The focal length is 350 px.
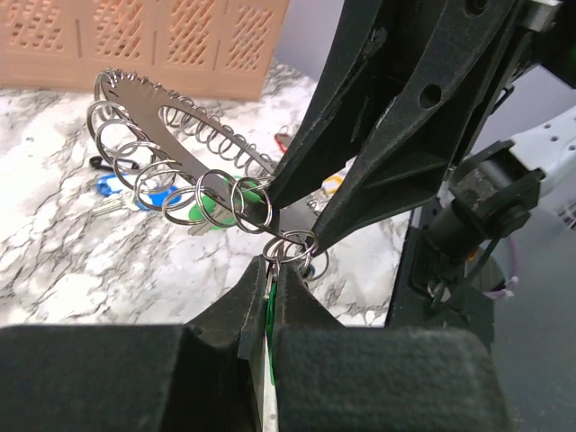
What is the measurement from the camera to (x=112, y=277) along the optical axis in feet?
0.986

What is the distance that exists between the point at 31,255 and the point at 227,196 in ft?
0.776

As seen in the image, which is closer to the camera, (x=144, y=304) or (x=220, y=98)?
(x=144, y=304)

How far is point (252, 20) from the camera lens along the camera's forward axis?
17.75 inches

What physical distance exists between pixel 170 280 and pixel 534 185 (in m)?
0.364

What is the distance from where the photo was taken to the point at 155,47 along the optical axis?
0.429 meters

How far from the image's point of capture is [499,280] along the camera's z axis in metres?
0.480

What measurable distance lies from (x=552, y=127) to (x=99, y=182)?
1.529 ft

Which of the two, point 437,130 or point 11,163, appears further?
point 11,163

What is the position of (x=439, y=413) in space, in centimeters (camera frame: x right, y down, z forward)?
(1.2, 1.6, 2.9)

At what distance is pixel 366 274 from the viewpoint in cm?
40.4

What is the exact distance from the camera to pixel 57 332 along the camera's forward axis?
1.31 inches

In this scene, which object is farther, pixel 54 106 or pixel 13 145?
pixel 54 106

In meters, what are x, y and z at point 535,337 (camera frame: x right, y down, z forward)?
(0.301, 0.144, 0.429)

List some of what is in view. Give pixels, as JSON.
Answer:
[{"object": "green key", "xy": [269, 315]}]

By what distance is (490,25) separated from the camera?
121mm

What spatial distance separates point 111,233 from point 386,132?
0.918ft

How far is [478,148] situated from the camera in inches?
26.48
